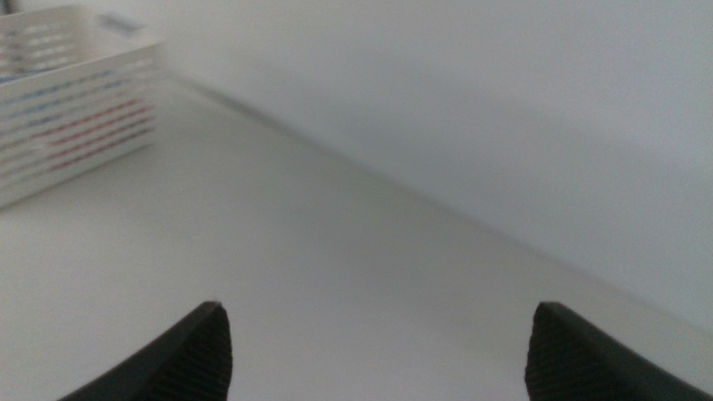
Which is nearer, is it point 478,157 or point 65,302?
point 65,302

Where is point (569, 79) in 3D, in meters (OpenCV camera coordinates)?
(0.230, -0.129, 0.528)

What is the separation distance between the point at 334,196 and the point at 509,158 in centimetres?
22.6

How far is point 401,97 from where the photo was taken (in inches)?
25.50

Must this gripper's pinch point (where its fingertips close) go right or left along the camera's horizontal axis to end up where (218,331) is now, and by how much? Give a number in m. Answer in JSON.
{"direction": "left", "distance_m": 0.036}

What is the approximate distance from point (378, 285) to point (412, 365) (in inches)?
4.09

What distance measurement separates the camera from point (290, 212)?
63.0cm

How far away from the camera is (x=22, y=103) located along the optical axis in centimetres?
50.8

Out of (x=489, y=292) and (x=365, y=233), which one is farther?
(x=365, y=233)

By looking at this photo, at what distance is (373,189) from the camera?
69.5cm

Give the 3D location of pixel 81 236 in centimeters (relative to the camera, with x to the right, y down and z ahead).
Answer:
(-28.7, 3.6, 54.3)

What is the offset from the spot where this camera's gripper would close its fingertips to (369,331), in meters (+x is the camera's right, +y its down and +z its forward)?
(0.012, 0.092, 0.370)

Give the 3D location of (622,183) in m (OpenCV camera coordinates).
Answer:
(0.294, -0.022, 0.545)

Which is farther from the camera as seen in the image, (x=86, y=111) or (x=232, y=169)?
(x=232, y=169)

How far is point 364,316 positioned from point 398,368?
0.064 m

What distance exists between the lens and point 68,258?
514 mm

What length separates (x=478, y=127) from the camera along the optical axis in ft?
1.994

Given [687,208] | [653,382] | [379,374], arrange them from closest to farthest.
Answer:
[653,382] < [379,374] < [687,208]

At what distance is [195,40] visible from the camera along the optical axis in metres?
0.814

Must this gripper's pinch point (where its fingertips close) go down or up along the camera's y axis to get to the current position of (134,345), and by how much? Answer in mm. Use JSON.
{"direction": "down", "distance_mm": 92}

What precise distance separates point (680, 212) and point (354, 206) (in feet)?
1.186

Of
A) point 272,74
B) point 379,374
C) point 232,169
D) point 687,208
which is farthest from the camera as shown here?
point 272,74

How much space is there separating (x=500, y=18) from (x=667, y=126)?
199mm

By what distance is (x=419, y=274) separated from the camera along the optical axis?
0.564 m

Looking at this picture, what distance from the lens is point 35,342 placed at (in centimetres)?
42.9

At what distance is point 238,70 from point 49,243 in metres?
0.387

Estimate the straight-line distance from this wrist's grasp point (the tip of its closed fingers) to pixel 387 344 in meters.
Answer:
0.374
